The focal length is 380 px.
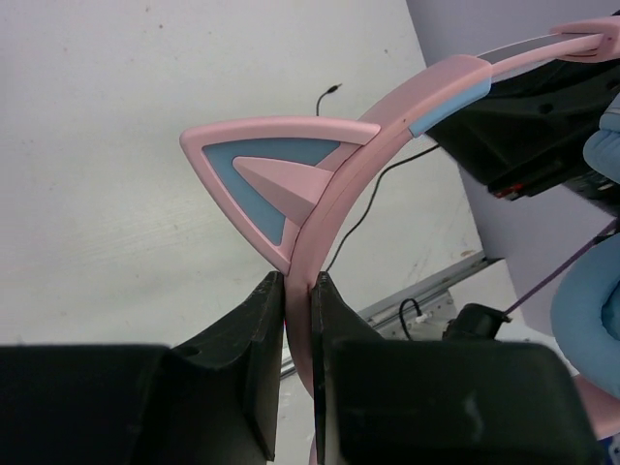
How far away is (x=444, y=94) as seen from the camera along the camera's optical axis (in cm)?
9.8

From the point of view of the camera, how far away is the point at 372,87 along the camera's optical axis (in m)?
0.71

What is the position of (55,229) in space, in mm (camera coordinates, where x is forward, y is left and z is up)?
(430, 295, 10)

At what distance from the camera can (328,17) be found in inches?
26.92

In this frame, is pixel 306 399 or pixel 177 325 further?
pixel 306 399

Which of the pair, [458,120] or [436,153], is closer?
[458,120]

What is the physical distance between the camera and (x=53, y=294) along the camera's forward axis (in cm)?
42.1

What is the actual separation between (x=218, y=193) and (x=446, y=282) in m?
0.71

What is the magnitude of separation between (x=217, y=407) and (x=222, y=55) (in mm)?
605

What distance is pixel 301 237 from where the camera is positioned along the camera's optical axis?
11.6cm

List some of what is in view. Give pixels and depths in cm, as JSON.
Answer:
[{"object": "pink headband", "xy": [384, 116], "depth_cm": 10.3}]

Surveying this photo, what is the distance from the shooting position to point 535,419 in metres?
0.03

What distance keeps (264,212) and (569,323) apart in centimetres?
15.9

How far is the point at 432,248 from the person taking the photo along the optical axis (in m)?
0.74

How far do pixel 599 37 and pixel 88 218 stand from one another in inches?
19.23

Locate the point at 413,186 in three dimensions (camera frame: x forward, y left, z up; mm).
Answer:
(733, -195, 99)

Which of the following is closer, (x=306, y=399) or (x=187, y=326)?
(x=187, y=326)

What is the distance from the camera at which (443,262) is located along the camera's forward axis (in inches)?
29.38
